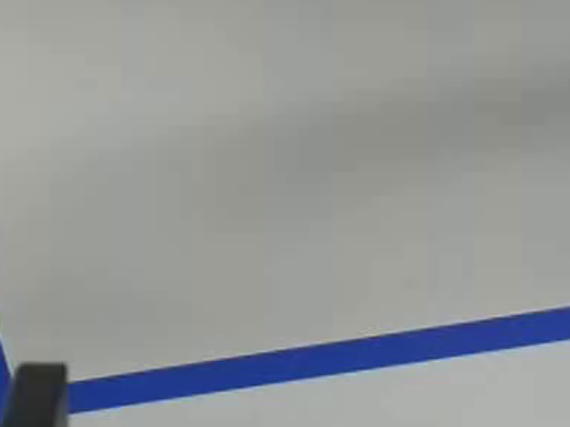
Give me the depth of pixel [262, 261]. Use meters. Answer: 0.600
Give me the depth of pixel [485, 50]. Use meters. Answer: 0.561
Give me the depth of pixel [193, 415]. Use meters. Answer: 0.646
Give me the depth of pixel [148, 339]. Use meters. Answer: 0.615
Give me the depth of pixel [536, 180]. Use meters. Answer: 0.598
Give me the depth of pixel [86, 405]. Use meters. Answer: 0.632
